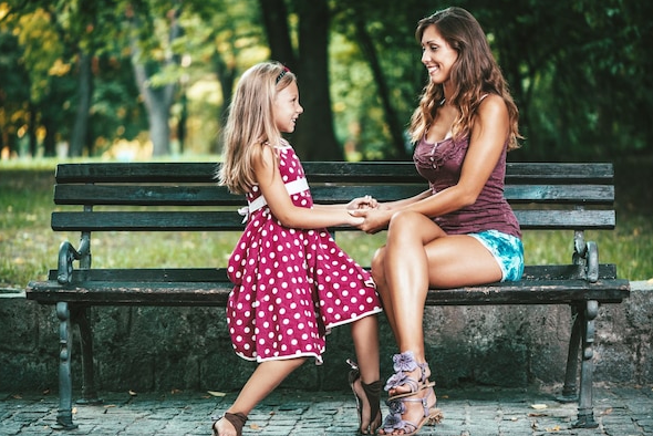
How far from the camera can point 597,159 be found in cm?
1665

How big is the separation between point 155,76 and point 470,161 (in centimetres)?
2650

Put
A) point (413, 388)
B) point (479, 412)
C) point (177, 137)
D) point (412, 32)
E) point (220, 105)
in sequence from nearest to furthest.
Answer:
point (413, 388) → point (479, 412) → point (412, 32) → point (220, 105) → point (177, 137)

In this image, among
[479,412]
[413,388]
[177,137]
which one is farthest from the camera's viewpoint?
[177,137]

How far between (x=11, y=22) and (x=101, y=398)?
45.2 ft

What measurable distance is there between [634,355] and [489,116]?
63.9 inches

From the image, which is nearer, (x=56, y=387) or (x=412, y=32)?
(x=56, y=387)

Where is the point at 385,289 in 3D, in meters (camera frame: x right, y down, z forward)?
(0.25, 0.30, 4.64)

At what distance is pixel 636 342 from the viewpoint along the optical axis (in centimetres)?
558

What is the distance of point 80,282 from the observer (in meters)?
5.00

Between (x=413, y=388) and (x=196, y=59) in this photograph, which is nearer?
(x=413, y=388)

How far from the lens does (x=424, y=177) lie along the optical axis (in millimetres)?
5279

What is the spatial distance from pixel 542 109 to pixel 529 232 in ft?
32.2

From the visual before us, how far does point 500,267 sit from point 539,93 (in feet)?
47.5

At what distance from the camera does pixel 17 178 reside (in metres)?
14.5

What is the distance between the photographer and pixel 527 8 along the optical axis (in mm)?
13208

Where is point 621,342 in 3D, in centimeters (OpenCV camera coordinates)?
(151, 64, 558)

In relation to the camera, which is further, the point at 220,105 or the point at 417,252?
the point at 220,105

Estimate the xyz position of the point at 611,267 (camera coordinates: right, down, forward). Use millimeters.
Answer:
(1371, 237, 5262)

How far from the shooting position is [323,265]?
4.70 metres

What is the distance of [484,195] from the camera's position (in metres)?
4.97

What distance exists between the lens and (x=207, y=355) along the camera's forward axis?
18.4ft

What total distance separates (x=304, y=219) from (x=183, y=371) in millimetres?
1409
